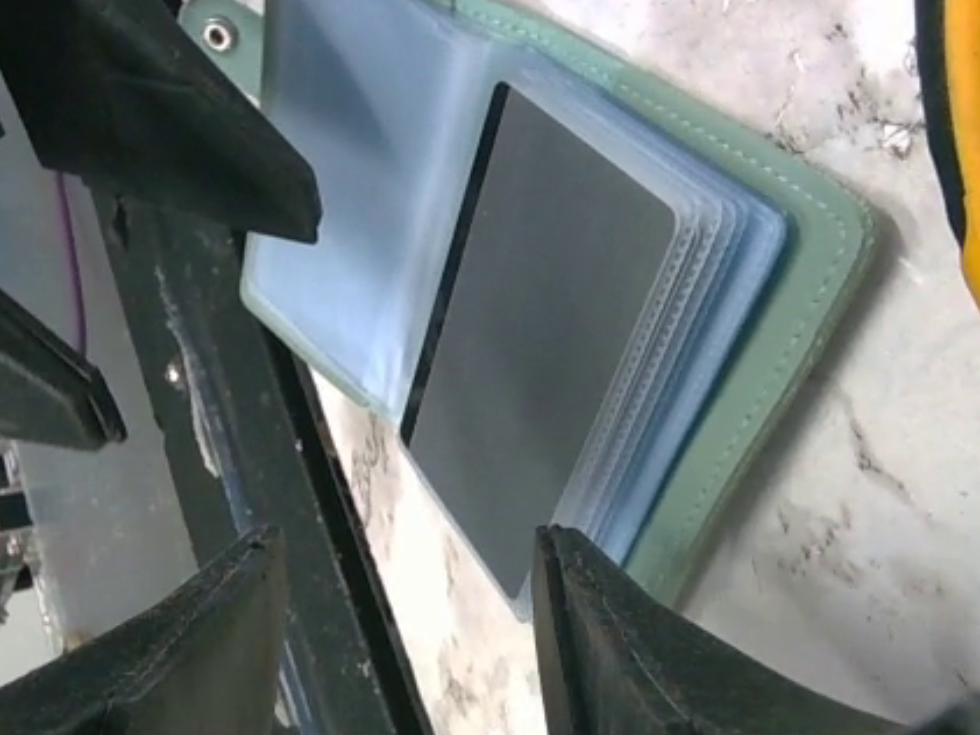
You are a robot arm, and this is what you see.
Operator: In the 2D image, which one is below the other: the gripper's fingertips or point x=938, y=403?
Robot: the gripper's fingertips
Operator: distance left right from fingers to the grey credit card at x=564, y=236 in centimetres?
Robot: right 2.6cm
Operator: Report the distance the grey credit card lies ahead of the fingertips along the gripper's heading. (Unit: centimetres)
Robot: 4.3cm
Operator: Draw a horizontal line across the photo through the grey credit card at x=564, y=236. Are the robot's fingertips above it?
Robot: no
